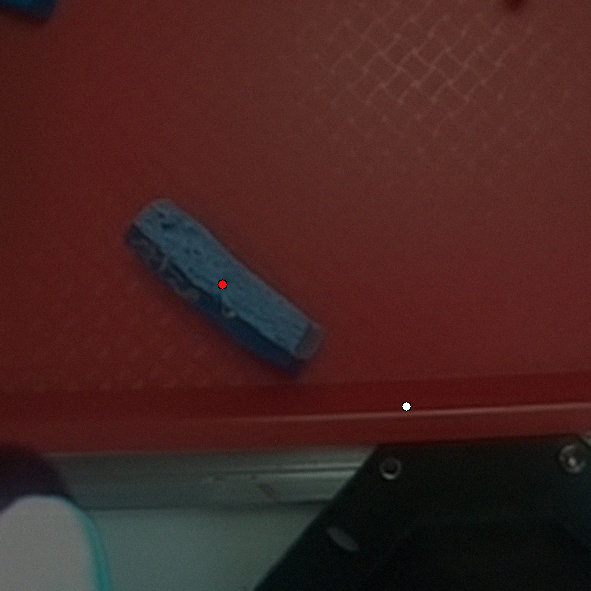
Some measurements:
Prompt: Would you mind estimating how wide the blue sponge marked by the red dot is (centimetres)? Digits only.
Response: 2.0

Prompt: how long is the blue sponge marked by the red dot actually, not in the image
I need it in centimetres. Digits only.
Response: 7.0

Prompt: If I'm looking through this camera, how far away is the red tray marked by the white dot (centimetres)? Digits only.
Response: 27.6

